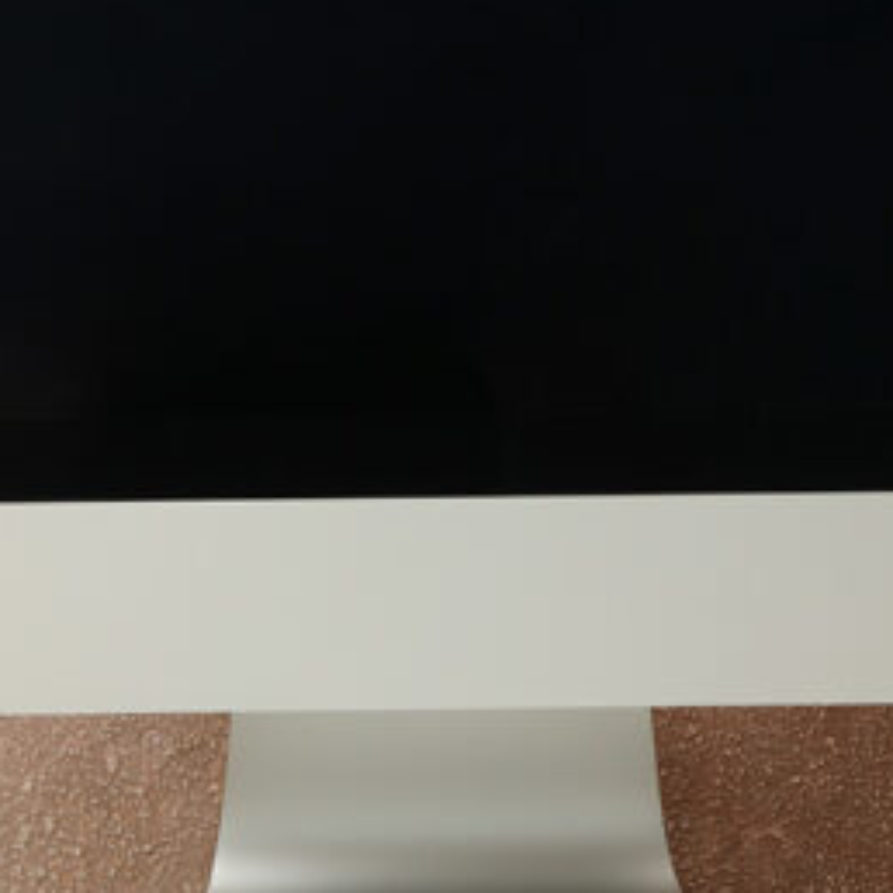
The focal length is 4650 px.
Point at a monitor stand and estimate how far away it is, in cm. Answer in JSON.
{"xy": [444, 849], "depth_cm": 135.2}
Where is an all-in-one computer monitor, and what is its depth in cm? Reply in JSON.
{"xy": [434, 88], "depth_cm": 132.4}
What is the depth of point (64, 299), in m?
1.319
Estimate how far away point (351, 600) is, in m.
1.305
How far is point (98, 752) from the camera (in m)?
1.521
